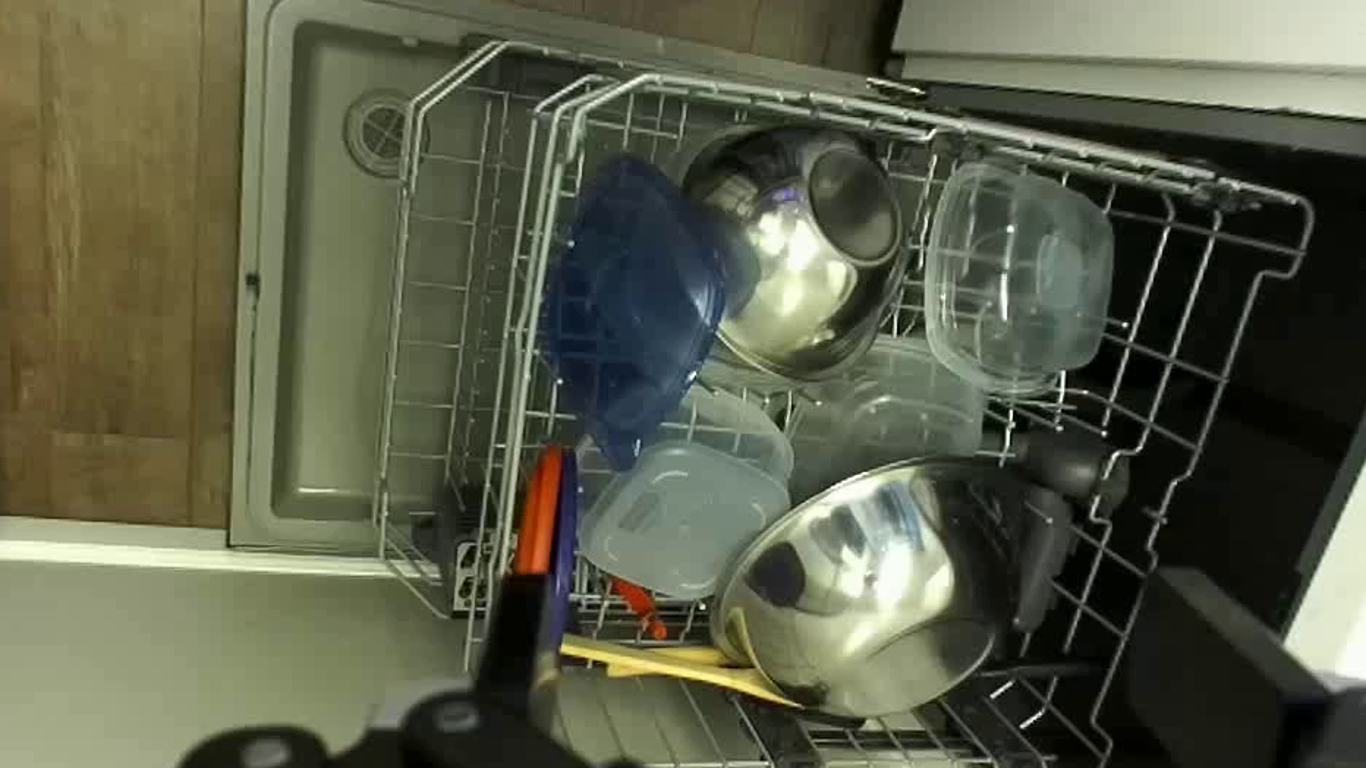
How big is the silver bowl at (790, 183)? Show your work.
True size ≈ 17.8 cm
Edges: (774, 129), (834, 374)
Size in the image = sqrt((834 - 774)^2 + (374 - 129)^2) = 252 px
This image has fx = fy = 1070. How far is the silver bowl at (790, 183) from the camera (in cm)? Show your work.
Distance from the camera = focal length * true size / size in the image = 1070 * 17.8 / 252 = 75.6 cm
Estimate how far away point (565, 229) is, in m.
0.808
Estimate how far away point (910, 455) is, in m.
0.854
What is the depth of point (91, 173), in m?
1.146
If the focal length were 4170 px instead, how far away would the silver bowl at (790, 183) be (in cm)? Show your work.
Distance from the camera = focal length * true size / size in the image = 4170 * 17.8 / 252 = 294.5 cm
